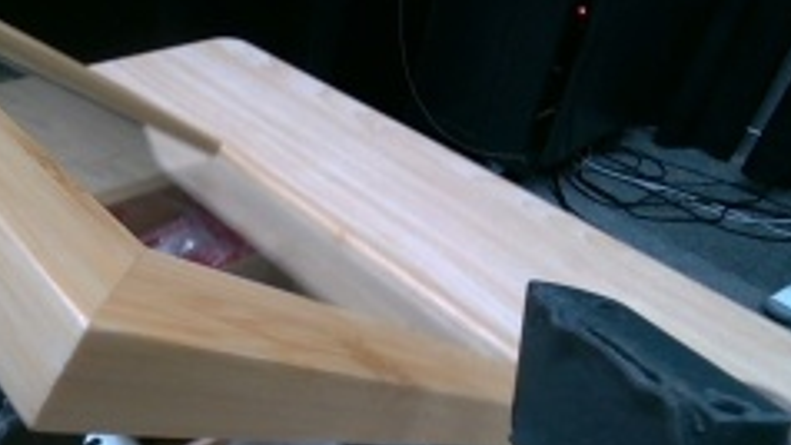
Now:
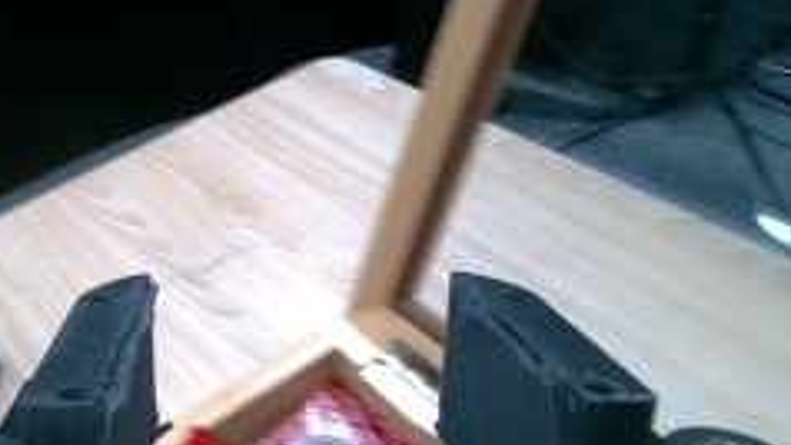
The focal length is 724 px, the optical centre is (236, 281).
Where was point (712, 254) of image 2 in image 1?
[504, 201]
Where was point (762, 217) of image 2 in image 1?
hidden
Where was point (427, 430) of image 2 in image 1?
[267, 226]
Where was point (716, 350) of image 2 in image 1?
[495, 257]
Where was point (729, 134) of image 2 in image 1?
hidden
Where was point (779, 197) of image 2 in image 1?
hidden
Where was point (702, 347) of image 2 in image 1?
[486, 254]
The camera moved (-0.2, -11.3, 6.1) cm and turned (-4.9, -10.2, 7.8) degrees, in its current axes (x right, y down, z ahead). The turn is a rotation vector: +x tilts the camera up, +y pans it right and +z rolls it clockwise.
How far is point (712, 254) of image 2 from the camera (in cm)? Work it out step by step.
In image 1: (504, 201)
Lens distortion: small
Corrected for the turn = (504, 201) rotated by (4.9, 10.2, -7.8) degrees = (648, 79)
Shift in y = 79 - 254 = -175 px
Pixels from centre = 79 - 281 = -202 px
Depth = (focal length × move down - pixels from centre × move ahead) / shift = (724 × (-11.3) - (-202) × 6.1) / (-175) = (-8181.2 - (-1232.2)) / (-175) = -6949 / (-175) = 39.7 cm
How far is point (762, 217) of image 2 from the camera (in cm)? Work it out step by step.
In image 1: hidden, so can't triangulate
Depth by eye ≈ 129.9 cm
